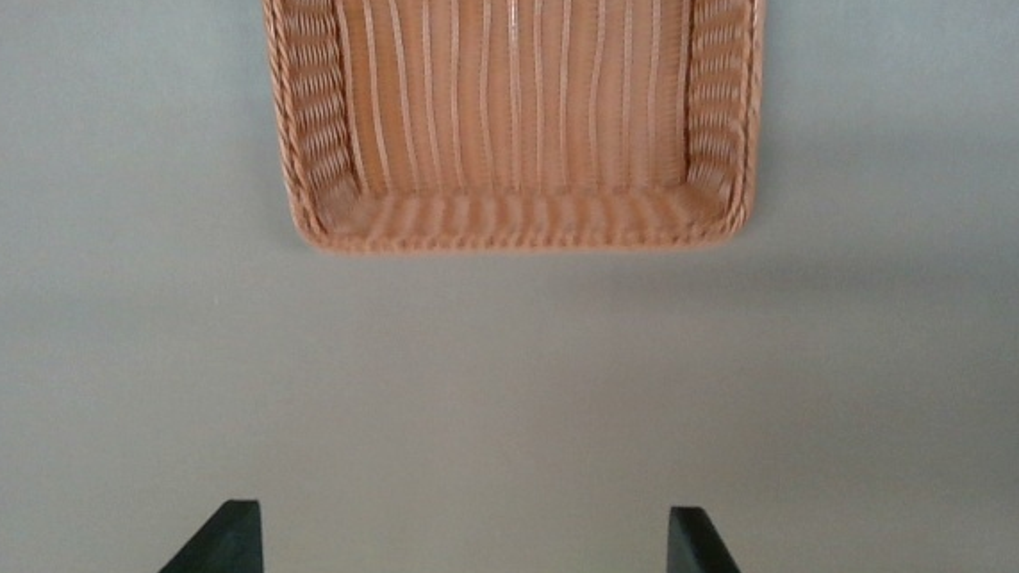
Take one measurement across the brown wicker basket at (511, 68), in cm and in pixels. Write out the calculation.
Physical size ≈ 34.3 cm
Edges: (271, 72), (758, 65)
Apparent size = √((758 − 271)² + (72 − 65)²) = 487 px
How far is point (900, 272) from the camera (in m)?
0.585
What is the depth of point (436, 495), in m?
0.660
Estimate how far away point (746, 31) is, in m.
0.472
